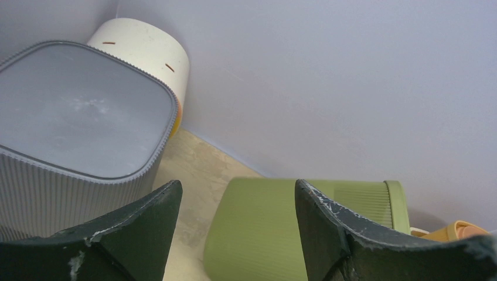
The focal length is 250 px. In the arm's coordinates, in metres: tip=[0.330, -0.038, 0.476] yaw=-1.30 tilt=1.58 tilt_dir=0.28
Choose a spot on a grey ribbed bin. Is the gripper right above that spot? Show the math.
Grey ribbed bin: at (88, 110)
Going straight down, the gripper lands at: (163, 261)
Gap right in the picture ≈ -0.131 m
Gap up in the picture ≈ 0.154 m
Picture right, in the arm's axes = (cos(yaw), sin(yaw)) = (cos(-1.30), sin(-1.30)) = (0.267, -0.964)
Picture up, in the arm's axes = (-sin(yaw), cos(yaw)) = (0.964, 0.267)
Move = gap right × picture right + gap up × picture up = -0.131 × (0.267, -0.964) + 0.154 × (0.964, 0.267) = (0.113, 0.167) m
Goal = tip + move = (0.330, -0.038) + (0.113, 0.167) = (0.443, 0.129) m
Distance to move = √(0.113² + 0.167²) = 0.202 m
Lined up (within 0.02 m)? 0.202 ≥ 0.02, so no
